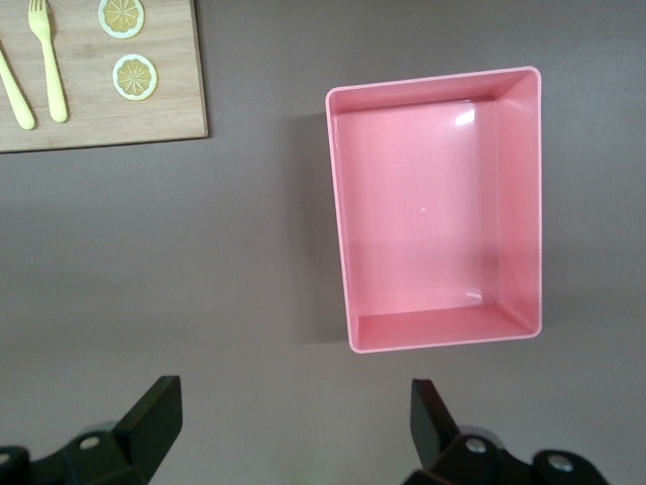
What's the camera depth reading for the empty bin at pixel 342,232? No need to be exact. Use a full sentence. -> The estimated depth of the empty bin at pixel 342,232 from the camera is 49 cm.
If you stretched a string from the point at 296,337 straight to the empty bin at pixel 342,232, how long would it be? No need to be exact. Use a full sentence. -> The actual distance between the point at 296,337 and the empty bin at pixel 342,232 is close to 20 cm.
Which has the lower depth value, the point at 523,469 or the point at 162,422? Use a full sentence. -> Looking at the point at 523,469 and the point at 162,422, the camera sits closer to the point at 523,469.
Depth of the point at 251,123 from the viewer? No need to be exact. Use a full sentence. -> The camera is separated from the point at 251,123 by 54 cm.
Estimate the real-world distance between the point at 27,146 and the point at 251,123. No need to be exact. Use a full sentence. -> The distance of the point at 27,146 from the point at 251,123 is about 32 cm.
Does the point at 583,350 fall at a range of less than 95 cm from the camera? Write 1 for yes and 0 for no. -> 1
